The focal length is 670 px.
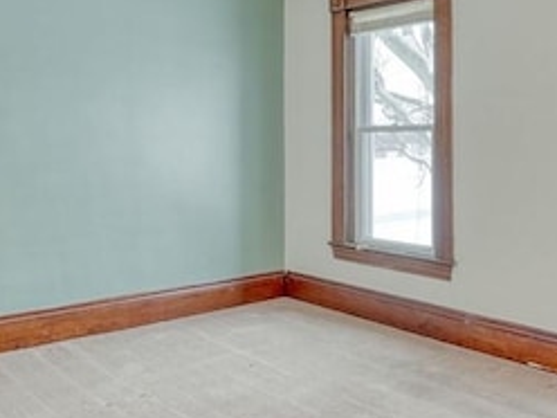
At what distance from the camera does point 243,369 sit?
11.7ft

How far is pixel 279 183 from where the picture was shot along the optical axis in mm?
5074

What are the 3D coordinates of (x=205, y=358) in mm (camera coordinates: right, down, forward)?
(-392, 790, 3733)

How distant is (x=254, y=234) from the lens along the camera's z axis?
4.96 m

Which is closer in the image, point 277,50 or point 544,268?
point 544,268

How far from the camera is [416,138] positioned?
4.26m

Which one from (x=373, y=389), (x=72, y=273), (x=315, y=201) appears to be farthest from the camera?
(x=315, y=201)

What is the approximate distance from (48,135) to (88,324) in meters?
1.15

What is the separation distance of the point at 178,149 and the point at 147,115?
323 mm

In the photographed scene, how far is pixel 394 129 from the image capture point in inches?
172

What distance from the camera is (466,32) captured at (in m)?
3.72

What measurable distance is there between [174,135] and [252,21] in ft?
3.52

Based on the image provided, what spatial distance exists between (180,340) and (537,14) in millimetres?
2702

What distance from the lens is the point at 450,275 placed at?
3936 millimetres

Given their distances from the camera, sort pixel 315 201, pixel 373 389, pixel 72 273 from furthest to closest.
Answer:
pixel 315 201
pixel 72 273
pixel 373 389

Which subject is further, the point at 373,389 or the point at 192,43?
the point at 192,43

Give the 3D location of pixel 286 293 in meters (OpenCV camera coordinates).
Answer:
(0.06, 0.61, 5.11)

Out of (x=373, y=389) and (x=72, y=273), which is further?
(x=72, y=273)

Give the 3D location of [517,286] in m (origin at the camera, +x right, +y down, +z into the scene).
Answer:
(1.27, 0.40, 3.60)

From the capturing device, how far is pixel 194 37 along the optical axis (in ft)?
14.8

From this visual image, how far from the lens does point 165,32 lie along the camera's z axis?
4363 mm

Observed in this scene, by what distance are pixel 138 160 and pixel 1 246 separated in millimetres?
973

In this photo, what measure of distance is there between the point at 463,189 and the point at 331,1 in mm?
1672
